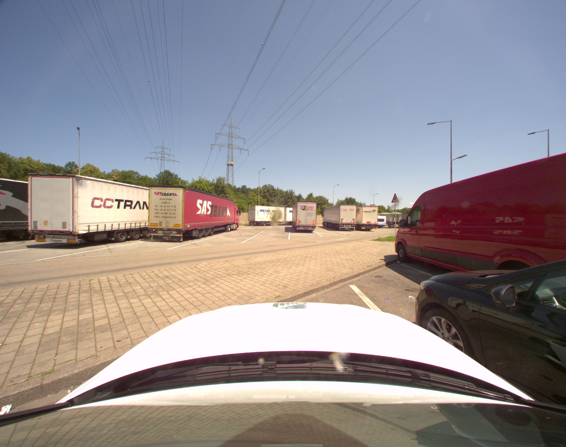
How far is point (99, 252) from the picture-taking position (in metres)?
10.8

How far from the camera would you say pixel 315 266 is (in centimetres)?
676

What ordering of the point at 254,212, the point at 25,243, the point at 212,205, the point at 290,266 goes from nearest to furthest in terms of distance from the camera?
the point at 290,266
the point at 25,243
the point at 212,205
the point at 254,212

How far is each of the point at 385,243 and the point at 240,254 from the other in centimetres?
916

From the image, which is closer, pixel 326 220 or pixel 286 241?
pixel 286 241

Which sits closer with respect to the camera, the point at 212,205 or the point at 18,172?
the point at 212,205

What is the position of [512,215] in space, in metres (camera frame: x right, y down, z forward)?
(4.02, -0.12, 3.77)

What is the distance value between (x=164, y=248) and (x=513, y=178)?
48.1ft

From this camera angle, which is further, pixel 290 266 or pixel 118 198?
pixel 118 198

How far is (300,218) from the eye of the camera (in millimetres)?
26718

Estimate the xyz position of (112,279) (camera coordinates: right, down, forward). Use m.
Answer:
(-4.18, 1.36, 5.07)

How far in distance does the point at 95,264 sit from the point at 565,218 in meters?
12.0

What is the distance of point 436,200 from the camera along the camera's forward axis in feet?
19.8

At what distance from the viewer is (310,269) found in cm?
642

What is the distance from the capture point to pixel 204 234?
19.1 metres

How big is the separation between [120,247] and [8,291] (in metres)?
9.51

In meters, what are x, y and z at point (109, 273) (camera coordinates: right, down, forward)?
(-5.22, 1.49, 6.22)

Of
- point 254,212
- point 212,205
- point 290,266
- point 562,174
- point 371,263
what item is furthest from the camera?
point 254,212

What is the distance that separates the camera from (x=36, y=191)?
11.5 meters

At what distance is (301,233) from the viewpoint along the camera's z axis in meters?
25.6

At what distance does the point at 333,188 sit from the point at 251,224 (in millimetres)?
36115

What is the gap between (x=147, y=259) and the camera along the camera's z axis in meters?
8.96

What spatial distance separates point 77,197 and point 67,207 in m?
0.71
